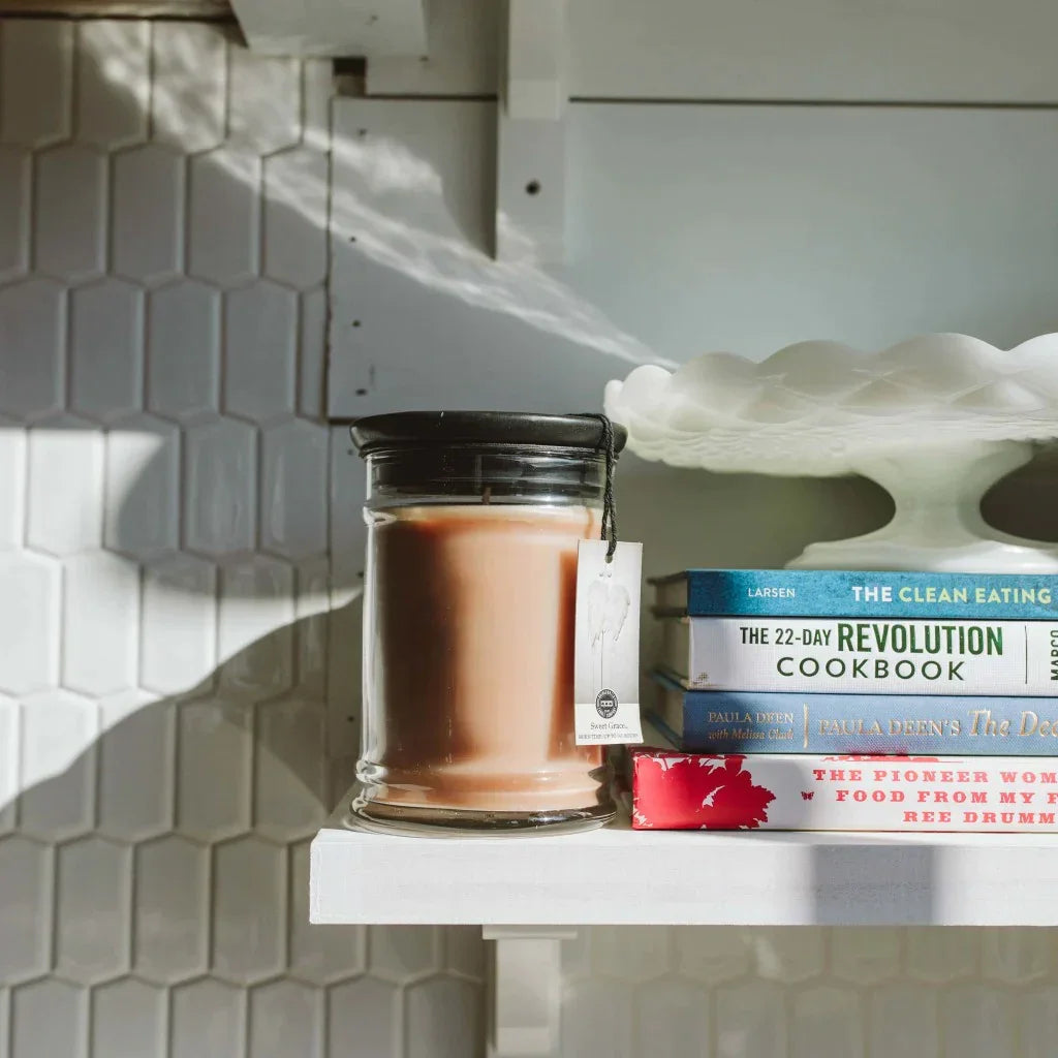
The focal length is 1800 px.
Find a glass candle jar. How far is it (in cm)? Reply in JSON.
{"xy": [476, 621], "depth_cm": 64.7}
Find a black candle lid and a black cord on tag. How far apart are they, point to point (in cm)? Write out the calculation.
Black candle lid: at (480, 431), depth ≈ 64.7 cm
Black cord on tag: at (609, 487), depth ≈ 66.1 cm
Difference across the image ≈ 5.1 cm
Depth difference = 66.1 − 64.7 = 1.4 cm
Total distance = √(difference across the image² + depth difference²) = √(5.1² + 1.4²) = 5.3 cm
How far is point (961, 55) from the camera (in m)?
0.854
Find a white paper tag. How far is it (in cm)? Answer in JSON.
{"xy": [608, 646], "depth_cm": 65.4}
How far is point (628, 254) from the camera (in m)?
0.851
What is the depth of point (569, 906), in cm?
63.3
